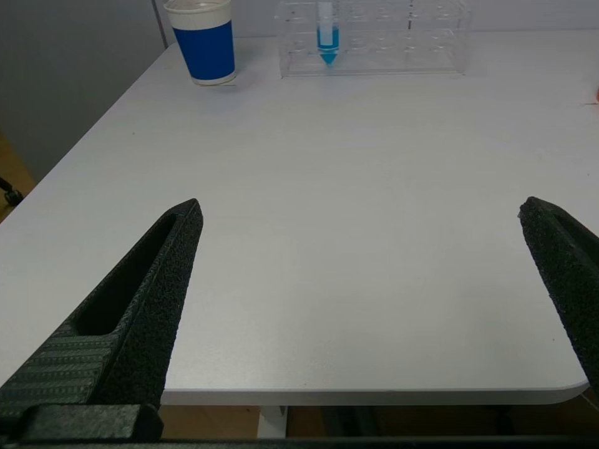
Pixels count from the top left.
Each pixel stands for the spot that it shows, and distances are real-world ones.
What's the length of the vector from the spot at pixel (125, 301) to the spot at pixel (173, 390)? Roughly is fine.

about 0.16 m

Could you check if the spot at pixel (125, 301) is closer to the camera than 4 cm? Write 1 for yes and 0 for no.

0

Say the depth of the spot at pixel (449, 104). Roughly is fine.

about 0.45 m

